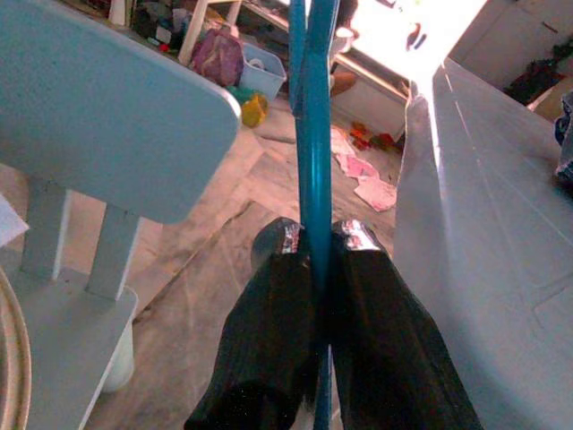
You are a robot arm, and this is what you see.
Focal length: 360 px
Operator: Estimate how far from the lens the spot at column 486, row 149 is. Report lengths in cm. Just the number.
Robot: 32.4
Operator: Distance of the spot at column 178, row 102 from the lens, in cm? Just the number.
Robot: 38.0
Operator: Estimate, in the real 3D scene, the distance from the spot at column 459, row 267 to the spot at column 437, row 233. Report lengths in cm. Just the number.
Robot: 3.1
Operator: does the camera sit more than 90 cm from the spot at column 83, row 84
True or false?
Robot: false
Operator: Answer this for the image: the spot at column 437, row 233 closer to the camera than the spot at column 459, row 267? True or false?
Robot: false
